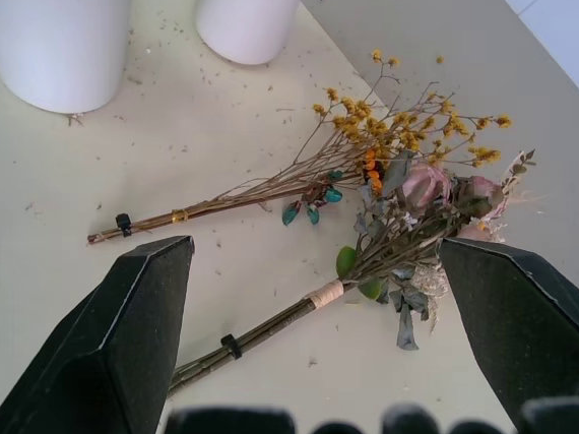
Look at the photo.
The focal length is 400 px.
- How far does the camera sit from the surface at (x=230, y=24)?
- 31.3 centimetres
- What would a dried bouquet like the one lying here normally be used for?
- Decorating a room
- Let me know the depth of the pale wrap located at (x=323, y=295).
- 28.3 centimetres
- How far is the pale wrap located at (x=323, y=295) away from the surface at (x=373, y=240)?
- 6.4 centimetres
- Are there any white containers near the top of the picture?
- Yes, there are.
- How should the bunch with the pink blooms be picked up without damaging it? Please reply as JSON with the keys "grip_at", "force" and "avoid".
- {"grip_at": "the bundled stems", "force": "gentle", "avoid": "squeezing the petals and leaves"}
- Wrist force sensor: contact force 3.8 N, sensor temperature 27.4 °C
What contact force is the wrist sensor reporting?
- The wrist sensor reports a contact force of 3.8 N.
